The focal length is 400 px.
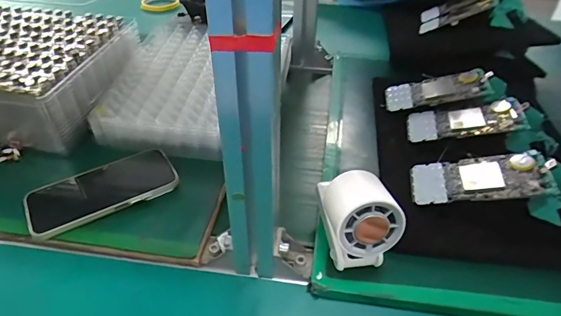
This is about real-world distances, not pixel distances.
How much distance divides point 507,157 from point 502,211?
0.227 ft

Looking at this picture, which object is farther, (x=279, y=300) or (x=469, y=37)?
(x=469, y=37)

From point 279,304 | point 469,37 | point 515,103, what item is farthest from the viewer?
point 469,37

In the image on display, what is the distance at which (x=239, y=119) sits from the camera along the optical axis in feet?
0.92

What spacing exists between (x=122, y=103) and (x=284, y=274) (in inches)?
12.66

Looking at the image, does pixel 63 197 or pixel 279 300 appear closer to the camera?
pixel 279 300

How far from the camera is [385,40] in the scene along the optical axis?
0.84 metres

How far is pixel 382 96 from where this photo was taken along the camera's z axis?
62.4 cm

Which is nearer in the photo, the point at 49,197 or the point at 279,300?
the point at 279,300

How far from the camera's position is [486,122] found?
0.52 metres

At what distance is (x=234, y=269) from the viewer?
0.41 metres

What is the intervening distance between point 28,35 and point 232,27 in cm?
48.7

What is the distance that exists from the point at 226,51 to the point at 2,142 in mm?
441

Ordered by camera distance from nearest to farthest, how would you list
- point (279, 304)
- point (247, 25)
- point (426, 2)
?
1. point (247, 25)
2. point (279, 304)
3. point (426, 2)

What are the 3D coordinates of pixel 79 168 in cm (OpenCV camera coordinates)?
(-27.0, 1.5, 53.8)

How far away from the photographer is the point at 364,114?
1.965 ft

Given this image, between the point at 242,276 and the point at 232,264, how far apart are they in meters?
0.02

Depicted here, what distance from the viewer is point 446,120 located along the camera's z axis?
0.54 m

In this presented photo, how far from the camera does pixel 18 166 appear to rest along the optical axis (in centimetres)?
52.1

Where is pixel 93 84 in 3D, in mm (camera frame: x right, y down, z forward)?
(-263, -104, 564)

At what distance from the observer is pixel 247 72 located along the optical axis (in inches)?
10.06

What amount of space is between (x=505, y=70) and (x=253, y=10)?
68.0cm

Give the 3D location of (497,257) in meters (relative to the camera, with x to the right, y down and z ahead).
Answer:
(0.229, 0.105, 0.423)
